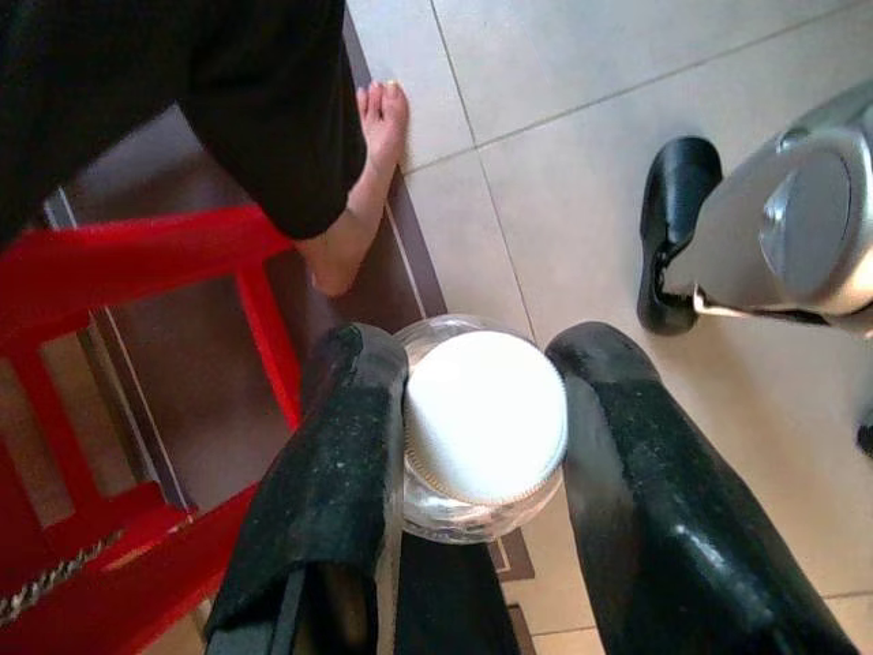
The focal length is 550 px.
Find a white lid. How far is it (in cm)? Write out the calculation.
Position in the image: (486, 401)
Opposite edges: (485, 332), (485, 504)
Size in the image = 504 − 332 = 172 px
Physical size ≈ 2.7 cm
Depth = focal length × physical size ÷ size in the image = 550 × 2.7 ÷ 172 = 8.6 cm
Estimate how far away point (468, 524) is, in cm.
10.8
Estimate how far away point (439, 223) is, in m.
0.652
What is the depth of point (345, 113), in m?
0.384
